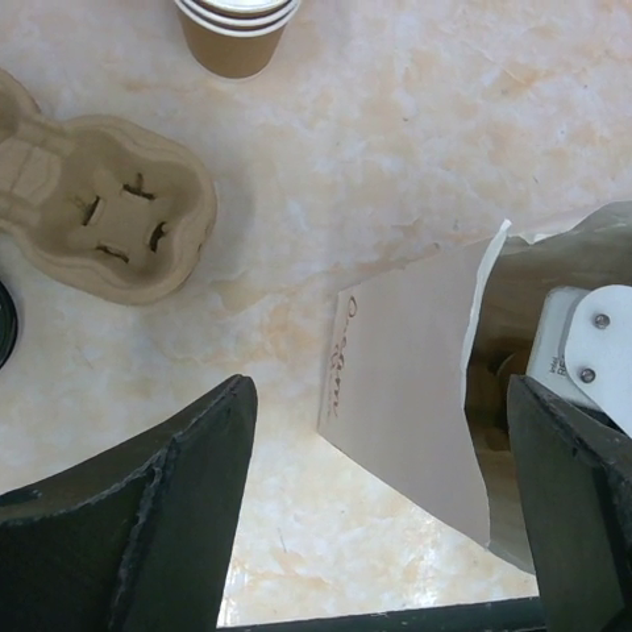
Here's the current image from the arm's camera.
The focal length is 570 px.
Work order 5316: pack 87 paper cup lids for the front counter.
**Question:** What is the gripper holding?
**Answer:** Nothing is visibly held between the gripper's open fingers, though the right one overlaps the open paper bag in view.

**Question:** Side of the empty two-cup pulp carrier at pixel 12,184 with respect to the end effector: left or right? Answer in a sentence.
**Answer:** To reach the empty two-cup pulp carrier at pixel 12,184, the hand has to go left.

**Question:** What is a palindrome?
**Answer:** A palindrome is a word or phrase that reads the same forwards and backwards.

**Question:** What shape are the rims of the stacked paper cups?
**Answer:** Round

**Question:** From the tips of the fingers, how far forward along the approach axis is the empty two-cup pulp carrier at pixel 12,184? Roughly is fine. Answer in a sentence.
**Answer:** Only counting the approach direction, the empty two-cup pulp carrier at pixel 12,184 is forward of the fingertip plane by 19 cm.

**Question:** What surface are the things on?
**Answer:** A beige, marble-patterned surface

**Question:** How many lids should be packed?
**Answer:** The work order calls for 87 paper cup lids.

